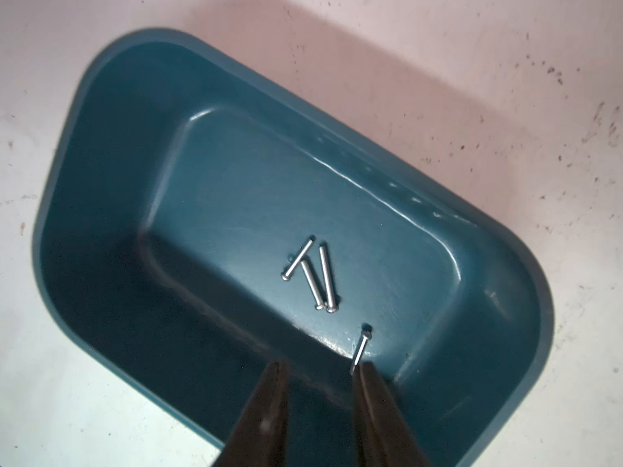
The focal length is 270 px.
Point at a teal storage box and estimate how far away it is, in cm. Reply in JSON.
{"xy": [244, 178], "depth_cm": 19.0}
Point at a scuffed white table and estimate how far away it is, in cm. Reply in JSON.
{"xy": [581, 191], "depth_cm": 16.4}
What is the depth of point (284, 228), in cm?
19.2
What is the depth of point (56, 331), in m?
0.23
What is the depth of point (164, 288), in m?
0.21
